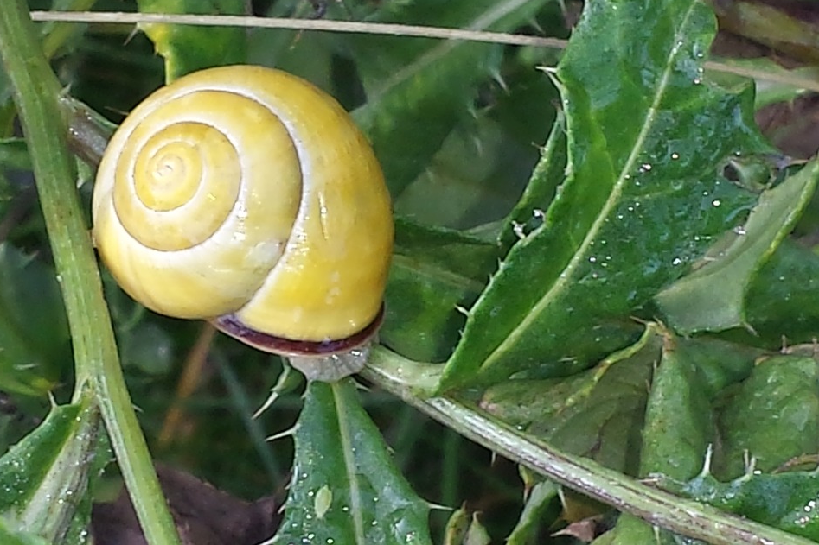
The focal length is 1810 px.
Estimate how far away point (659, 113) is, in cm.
11.4
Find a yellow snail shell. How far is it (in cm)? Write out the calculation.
Pixel: (248, 212)
Edges: (126, 119), (380, 312)
Size in the image = sqrt((380 - 126)^2 + (312 - 119)^2) = 319 px
Actual size ≈ 2.1 cm
Depth = focal length * actual size / size in the image = 1810 * 2.1 / 319 = 11.9 cm
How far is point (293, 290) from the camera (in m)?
0.119
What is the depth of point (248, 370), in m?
0.162
